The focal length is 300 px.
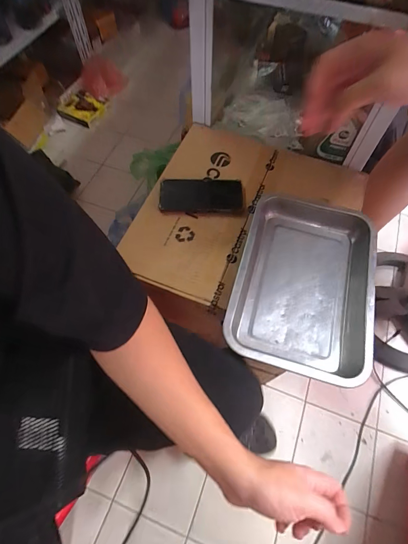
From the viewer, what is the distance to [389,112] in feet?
1.77

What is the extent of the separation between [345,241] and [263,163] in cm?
23.4

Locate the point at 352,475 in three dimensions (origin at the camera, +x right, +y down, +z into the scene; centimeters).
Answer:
(39.1, 53.6, 79.6)

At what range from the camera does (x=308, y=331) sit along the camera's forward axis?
0.48 metres

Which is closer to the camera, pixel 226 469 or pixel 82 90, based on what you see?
pixel 226 469

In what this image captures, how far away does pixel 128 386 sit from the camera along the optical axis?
1.036 ft

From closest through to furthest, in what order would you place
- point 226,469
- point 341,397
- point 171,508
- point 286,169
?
point 226,469 → point 286,169 → point 171,508 → point 341,397

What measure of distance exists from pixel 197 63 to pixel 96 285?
668mm

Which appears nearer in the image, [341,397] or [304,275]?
[304,275]

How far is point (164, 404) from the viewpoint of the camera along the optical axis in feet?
0.99

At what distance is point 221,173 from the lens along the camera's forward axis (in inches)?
24.92

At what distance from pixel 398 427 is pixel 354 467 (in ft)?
0.55

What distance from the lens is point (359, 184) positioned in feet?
2.02

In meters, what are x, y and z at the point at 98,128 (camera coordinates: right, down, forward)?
(-0.496, -0.672, 1.418)

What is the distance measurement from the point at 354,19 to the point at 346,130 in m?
0.19

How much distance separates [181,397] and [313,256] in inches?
14.44

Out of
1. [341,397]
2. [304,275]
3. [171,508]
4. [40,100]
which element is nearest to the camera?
[304,275]

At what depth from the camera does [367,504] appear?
0.77m

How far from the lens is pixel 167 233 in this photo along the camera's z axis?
559 mm

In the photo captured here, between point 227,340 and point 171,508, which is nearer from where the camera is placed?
point 227,340

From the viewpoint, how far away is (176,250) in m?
0.55

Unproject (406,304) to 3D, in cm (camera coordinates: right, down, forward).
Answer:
(63.1, 10.0, 94.2)

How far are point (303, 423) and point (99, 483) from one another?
0.57m
